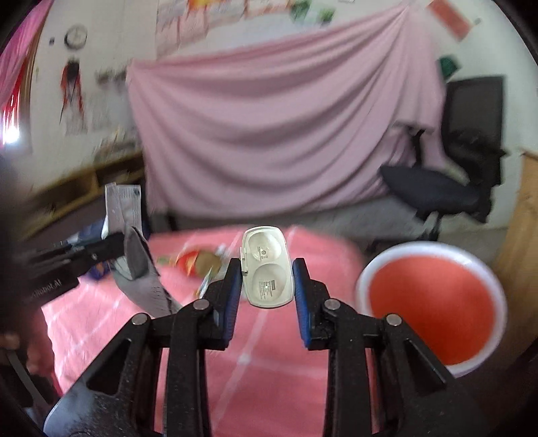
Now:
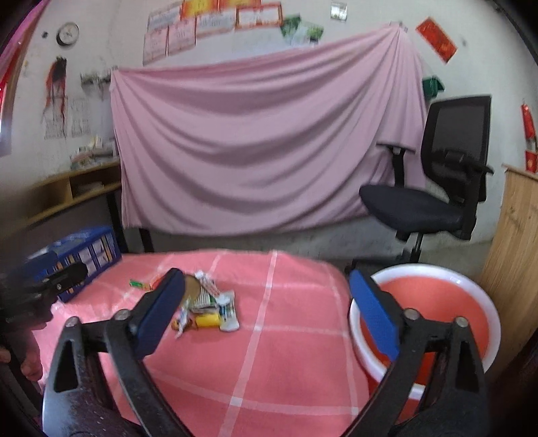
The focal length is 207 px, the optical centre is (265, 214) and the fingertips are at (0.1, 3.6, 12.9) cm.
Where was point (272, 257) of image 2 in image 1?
[289, 235]
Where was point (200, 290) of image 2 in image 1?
[220, 263]
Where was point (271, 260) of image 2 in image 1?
[288, 237]
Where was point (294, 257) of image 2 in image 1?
[310, 233]
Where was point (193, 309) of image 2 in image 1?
[213, 280]
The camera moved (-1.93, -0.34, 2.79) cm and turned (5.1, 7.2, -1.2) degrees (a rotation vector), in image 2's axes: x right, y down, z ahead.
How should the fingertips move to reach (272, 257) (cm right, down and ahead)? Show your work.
Match in image 1: (289, 235)
Lens distortion: too large to triangulate
Depth ≈ 38.8 cm
Right of the camera = (x - centre x) * depth / focal length = (272 - 265) * 38.8 / 207 = 1.3 cm
Down from the camera = (y - centre y) * depth / focal length = (257 - 214) * 38.8 / 207 = 8.1 cm
Offset = (right, down, depth) - fingertips = (1.3, 8.1, 38.8) - (0.1, 3.6, 12.9) = (1.2, 4.5, 25.9) cm
If I closed now, would that point be between the fingertips? no
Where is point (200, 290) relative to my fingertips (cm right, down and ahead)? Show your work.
Match in image 1: (220, 263)
Lens distortion: too large to triangulate
Depth ≈ 26.8 cm
Right of the camera ≈ -9.2 cm
Down from the camera ≈ 10.7 cm
Offset = (right, down, depth) - fingertips = (-9.2, 10.7, 26.8) - (0.1, 3.6, 12.9) = (-9.3, 7.1, 13.9) cm
If I closed now, would that point be between the fingertips? no
